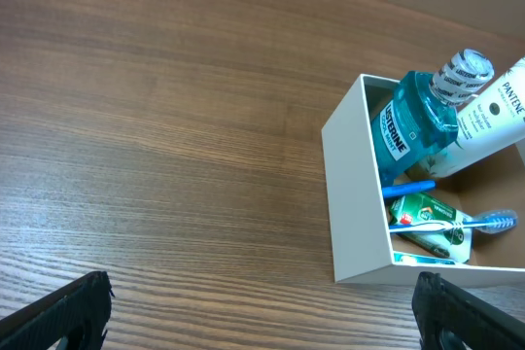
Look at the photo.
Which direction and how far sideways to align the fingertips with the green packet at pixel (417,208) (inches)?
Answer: About 6.6 in right.
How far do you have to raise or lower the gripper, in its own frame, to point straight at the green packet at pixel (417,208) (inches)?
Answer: The TCP, moving up or down in the gripper's own frame to center on the green packet at pixel (417,208), needs to go 4.4 in down.
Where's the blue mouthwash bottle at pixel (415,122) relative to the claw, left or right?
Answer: For the blue mouthwash bottle at pixel (415,122), it's right.
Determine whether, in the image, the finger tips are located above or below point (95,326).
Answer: In the image, the finger tips are above point (95,326).
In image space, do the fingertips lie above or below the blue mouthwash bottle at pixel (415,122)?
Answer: In the picture, the fingertips are below the blue mouthwash bottle at pixel (415,122).
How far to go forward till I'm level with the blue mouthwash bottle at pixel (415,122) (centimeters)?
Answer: The blue mouthwash bottle at pixel (415,122): 19.5 cm.
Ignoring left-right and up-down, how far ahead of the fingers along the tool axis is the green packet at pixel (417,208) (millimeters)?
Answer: 222 mm from the fingertips.
